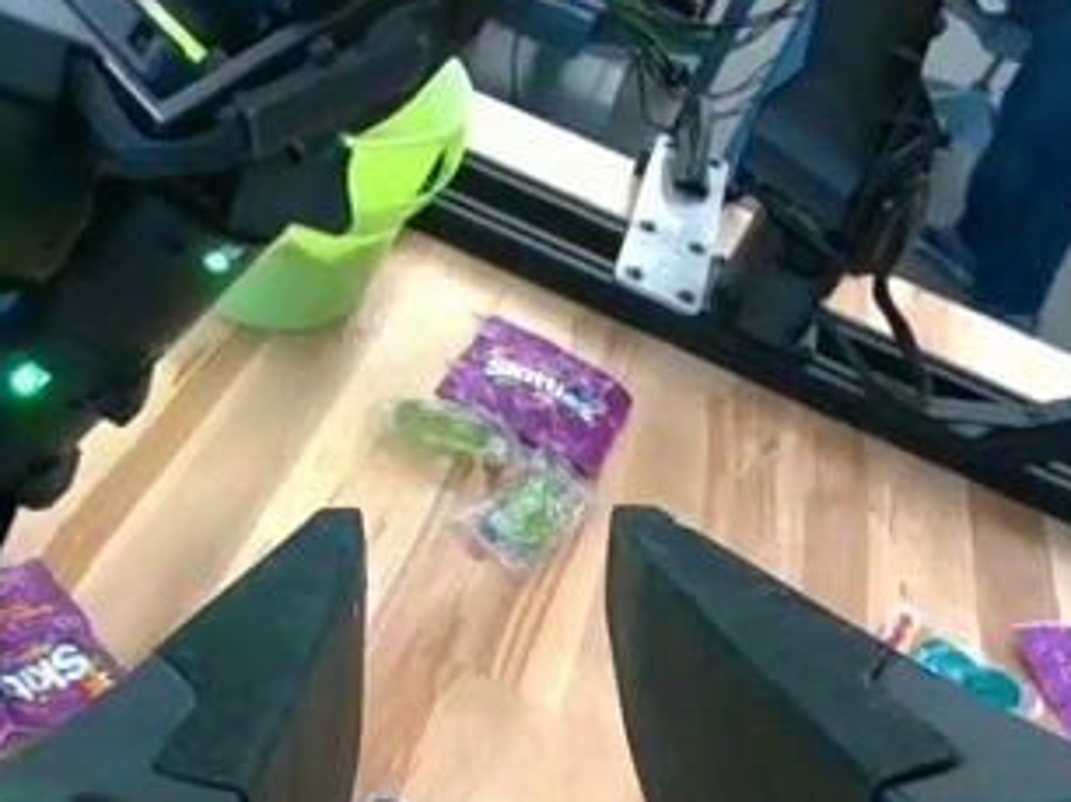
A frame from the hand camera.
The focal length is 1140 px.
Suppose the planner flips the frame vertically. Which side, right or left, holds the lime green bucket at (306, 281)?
left
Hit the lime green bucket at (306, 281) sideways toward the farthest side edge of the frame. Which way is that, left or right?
right
